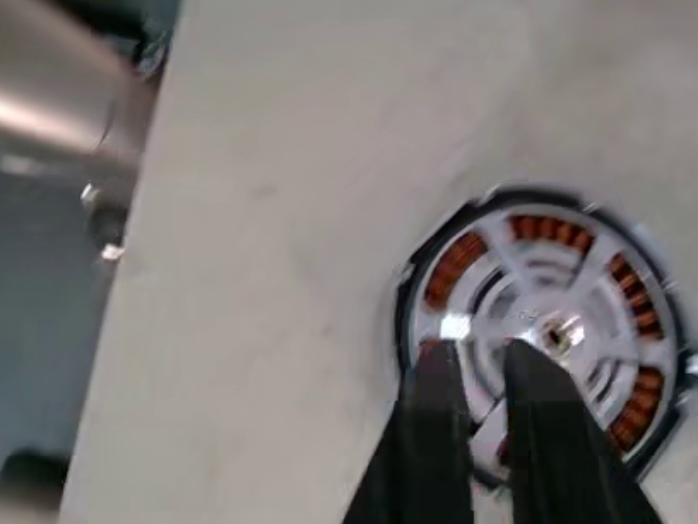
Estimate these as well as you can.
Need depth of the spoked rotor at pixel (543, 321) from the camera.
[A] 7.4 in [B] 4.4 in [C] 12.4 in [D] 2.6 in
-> A
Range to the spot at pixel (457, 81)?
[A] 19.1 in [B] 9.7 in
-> B
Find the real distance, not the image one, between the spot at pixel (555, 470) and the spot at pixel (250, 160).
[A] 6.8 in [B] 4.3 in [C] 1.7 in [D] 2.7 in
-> A
